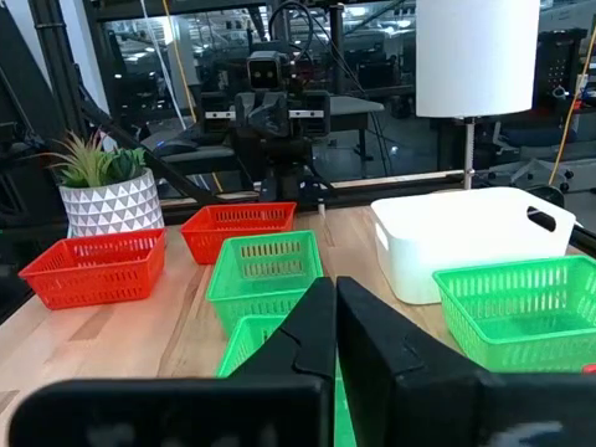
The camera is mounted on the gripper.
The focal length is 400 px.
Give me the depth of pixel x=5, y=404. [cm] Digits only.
34.8
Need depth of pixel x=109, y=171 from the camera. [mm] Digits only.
589
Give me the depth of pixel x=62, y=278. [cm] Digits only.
48.1
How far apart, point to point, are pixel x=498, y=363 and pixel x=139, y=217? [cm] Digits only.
50.9
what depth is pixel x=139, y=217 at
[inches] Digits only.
23.9
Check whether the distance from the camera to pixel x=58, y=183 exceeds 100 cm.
No
